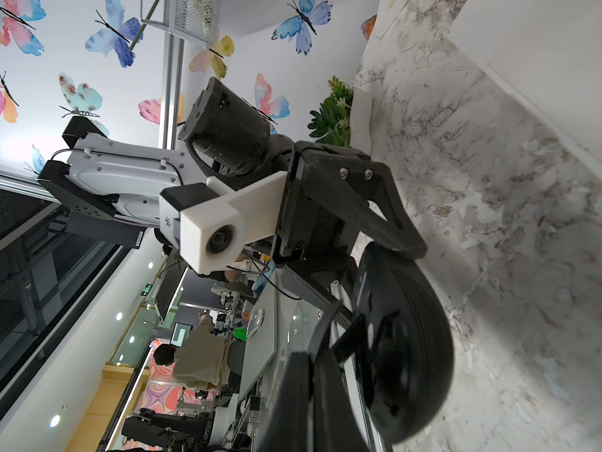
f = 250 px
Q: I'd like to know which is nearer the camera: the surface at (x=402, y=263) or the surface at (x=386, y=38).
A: The surface at (x=402, y=263)
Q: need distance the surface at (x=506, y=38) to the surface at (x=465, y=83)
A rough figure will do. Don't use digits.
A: Four centimetres
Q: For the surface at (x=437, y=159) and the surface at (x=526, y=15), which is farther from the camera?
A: The surface at (x=437, y=159)
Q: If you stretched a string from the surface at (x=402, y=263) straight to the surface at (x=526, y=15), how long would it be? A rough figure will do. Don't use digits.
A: Nineteen centimetres
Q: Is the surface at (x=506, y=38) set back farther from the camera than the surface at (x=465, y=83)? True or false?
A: False
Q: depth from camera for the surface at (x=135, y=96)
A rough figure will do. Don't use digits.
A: Sixty-two centimetres
